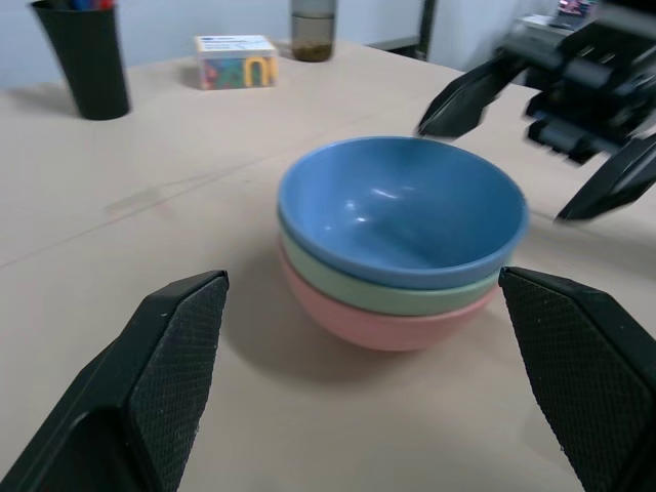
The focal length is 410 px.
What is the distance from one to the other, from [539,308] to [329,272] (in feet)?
0.359

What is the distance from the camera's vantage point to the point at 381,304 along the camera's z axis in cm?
18.3

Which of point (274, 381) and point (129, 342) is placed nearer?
point (129, 342)

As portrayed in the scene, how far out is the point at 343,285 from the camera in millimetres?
185

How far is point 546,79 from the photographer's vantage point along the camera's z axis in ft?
0.689

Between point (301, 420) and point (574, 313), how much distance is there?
16.3cm

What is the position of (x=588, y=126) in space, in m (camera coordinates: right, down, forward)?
(0.134, -0.063, 0.207)

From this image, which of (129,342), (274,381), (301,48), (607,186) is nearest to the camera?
(129,342)

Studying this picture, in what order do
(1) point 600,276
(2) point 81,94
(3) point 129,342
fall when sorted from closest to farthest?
(3) point 129,342 < (1) point 600,276 < (2) point 81,94

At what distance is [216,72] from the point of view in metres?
0.600

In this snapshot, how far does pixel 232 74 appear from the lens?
1.990 feet

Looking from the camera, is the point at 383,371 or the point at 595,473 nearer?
the point at 595,473

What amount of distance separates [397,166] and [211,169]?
0.218 m

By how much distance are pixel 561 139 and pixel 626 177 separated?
0.065 m

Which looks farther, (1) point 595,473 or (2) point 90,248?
(2) point 90,248

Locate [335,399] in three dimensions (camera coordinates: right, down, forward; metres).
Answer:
(0.004, 0.080, 0.216)

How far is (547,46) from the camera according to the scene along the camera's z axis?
204 mm

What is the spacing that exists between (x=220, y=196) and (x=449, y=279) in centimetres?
25.9

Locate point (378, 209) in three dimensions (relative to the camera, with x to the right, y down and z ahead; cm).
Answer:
(3.6, -2.8, 28.9)

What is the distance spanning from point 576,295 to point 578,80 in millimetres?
171

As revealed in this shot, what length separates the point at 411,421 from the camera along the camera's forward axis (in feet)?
0.681

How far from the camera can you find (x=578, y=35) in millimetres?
195

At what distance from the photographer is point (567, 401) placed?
7.5cm
